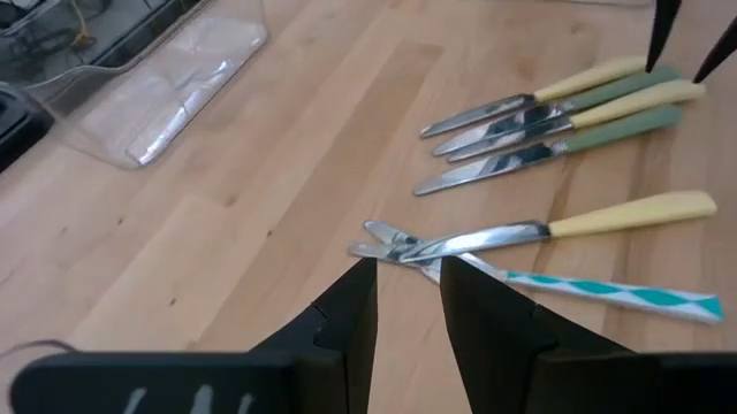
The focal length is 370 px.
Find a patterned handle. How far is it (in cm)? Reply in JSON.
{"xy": [694, 306], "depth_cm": 22.2}
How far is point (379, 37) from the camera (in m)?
0.414
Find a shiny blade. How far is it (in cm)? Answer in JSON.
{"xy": [515, 102], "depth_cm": 33.1}
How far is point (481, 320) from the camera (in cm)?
7.3
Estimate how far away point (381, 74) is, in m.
0.380
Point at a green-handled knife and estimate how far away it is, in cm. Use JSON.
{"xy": [661, 116], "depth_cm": 29.6}
